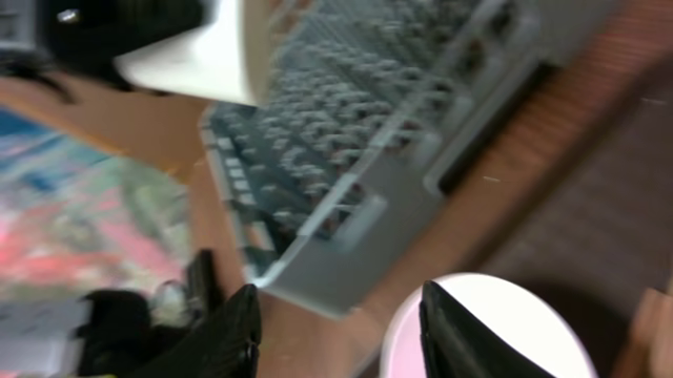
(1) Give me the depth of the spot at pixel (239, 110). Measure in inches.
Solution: approx. 25.9 inches
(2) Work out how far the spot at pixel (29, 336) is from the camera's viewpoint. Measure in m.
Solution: approx. 0.315 metres
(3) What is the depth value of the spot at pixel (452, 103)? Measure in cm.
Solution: approx. 28.0 centimetres
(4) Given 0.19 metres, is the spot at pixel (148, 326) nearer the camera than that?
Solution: no
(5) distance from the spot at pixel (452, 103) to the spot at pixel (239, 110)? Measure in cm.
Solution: approx. 47.7 centimetres
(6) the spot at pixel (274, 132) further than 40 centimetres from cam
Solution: yes
